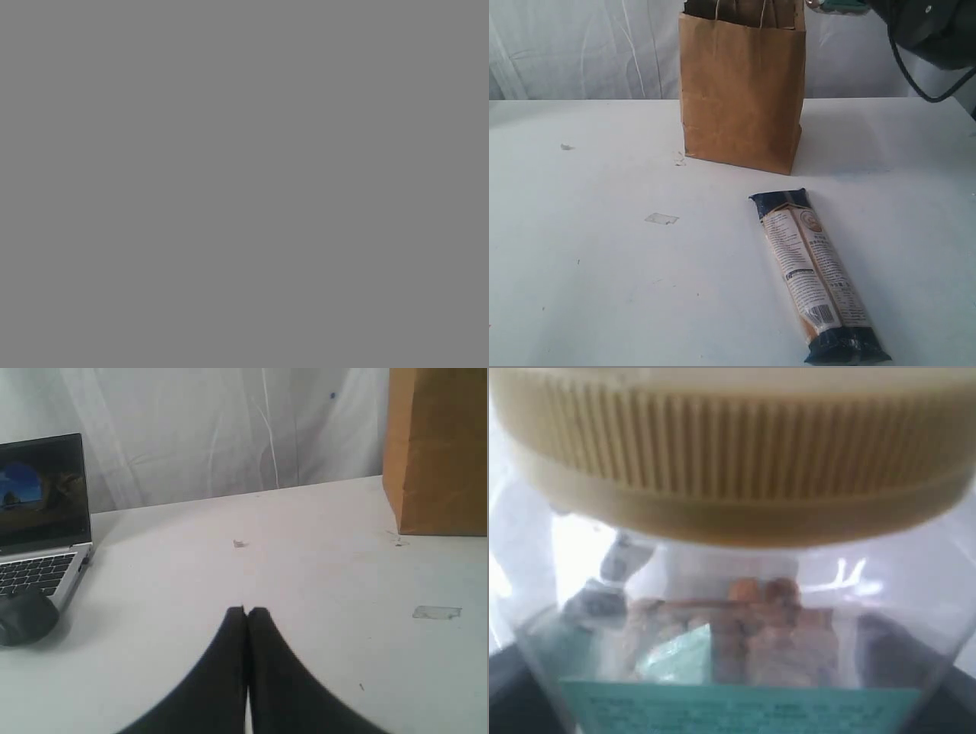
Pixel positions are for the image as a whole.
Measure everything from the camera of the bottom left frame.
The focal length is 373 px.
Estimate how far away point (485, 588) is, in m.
0.443
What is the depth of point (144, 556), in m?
0.599
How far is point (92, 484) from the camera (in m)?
0.853
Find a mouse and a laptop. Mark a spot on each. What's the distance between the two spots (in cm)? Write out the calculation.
Mouse: at (23, 615), depth ≈ 44.0 cm
Laptop: at (42, 513), depth ≈ 63.4 cm
Difference in the image plane ≈ 15.1 cm
Depth difference = 63.4 - 44.0 = 19.4 cm
Total distance = √(difference in the image plane² + depth difference²) = √(15.1² + 19.4²) = 24.6 cm
